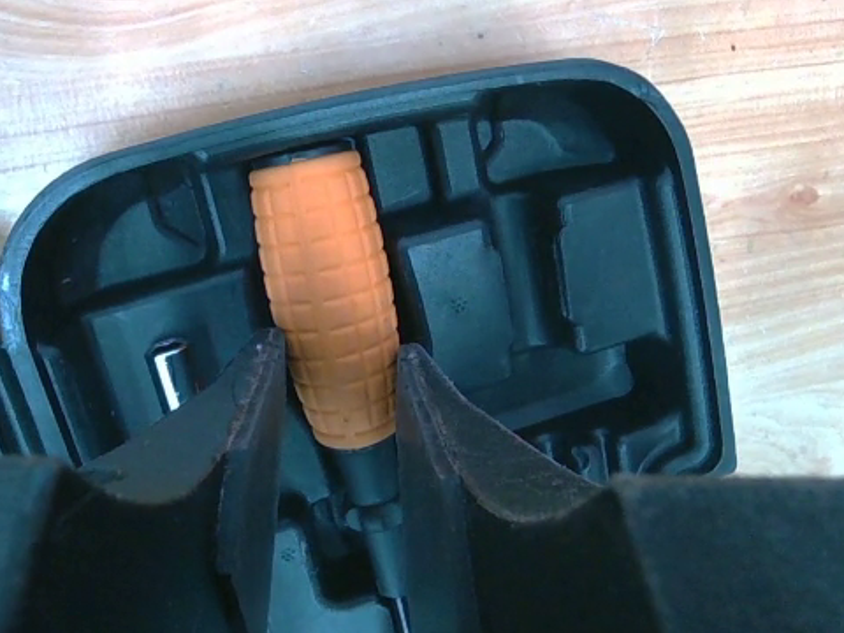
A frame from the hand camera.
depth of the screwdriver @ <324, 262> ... 0.135 m.
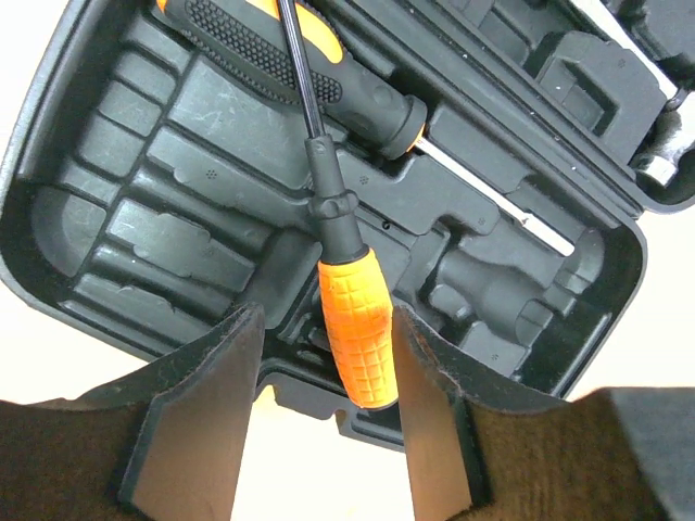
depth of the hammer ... 0.201 m.
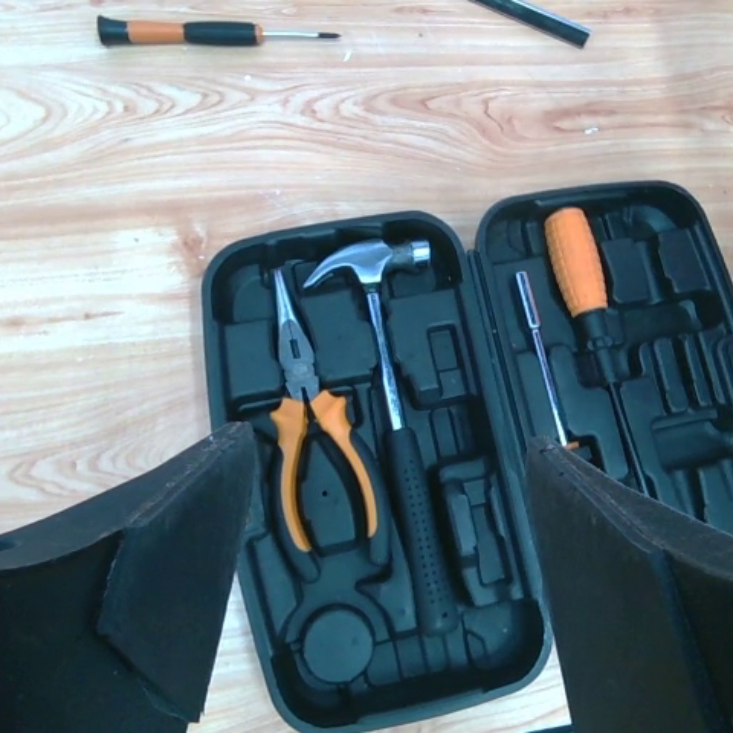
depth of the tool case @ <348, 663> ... 0.296 m.
